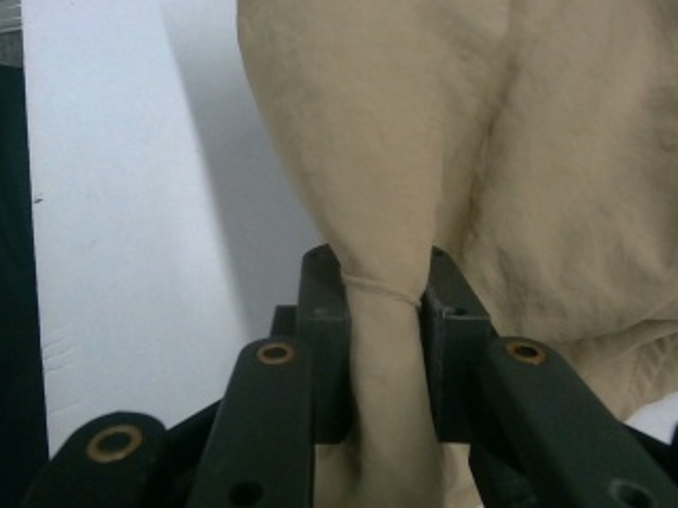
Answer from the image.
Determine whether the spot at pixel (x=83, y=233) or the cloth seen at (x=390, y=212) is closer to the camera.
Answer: cloth seen at (x=390, y=212)
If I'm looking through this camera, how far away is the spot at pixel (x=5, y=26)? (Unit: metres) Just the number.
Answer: 1.014
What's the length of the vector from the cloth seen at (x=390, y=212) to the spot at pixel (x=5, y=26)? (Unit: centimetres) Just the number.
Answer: 130.4
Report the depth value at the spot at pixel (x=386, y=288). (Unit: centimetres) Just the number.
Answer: 8.3
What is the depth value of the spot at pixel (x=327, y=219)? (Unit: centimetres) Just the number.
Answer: 8.7
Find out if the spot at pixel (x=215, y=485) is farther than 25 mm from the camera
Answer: yes
